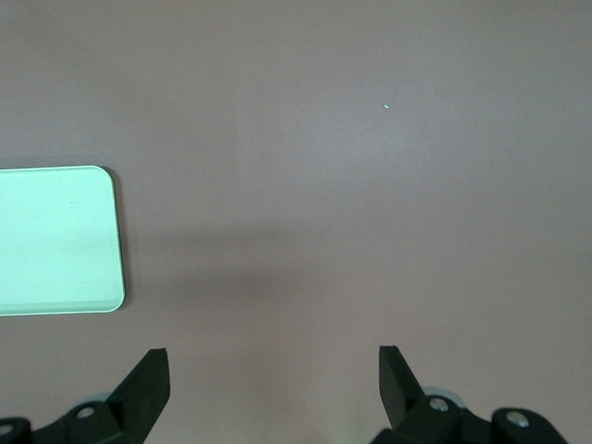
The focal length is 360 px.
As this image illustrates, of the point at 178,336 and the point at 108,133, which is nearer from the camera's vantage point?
the point at 108,133

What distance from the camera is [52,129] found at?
0.619m

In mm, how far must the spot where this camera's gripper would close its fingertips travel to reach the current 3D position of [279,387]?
571

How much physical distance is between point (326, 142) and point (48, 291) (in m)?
0.576

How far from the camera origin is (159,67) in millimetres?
600

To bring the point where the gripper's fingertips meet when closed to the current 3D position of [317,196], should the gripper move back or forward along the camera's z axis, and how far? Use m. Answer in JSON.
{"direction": "forward", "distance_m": 0.460}

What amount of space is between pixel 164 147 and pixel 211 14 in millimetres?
234

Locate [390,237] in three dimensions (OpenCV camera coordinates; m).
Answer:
(0.163, 0.024, 0.630)

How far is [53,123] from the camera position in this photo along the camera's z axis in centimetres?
61.7

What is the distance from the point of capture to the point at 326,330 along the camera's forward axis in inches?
25.89

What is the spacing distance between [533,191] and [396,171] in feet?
0.786

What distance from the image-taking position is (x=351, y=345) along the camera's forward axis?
66.1cm

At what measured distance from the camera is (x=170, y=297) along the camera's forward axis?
65.7 centimetres

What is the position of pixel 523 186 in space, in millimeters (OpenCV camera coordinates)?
(387, -64, 612)

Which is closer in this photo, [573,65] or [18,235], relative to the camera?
[573,65]

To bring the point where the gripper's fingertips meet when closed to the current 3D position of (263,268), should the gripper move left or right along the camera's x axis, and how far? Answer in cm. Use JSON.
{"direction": "left", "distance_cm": 5.2}

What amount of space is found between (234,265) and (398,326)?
31.9 centimetres

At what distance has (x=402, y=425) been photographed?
0.098 metres

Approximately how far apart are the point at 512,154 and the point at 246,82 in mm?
468

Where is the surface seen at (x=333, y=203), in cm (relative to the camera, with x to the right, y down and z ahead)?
(6.1, -3.6, 62.5)

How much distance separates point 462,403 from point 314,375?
28.5 centimetres

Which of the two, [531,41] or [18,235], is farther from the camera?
[18,235]

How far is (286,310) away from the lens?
25.75 inches

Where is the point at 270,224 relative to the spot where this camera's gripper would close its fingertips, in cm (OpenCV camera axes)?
(-3.8, -5.8, 46.9)

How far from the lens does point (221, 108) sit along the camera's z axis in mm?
607
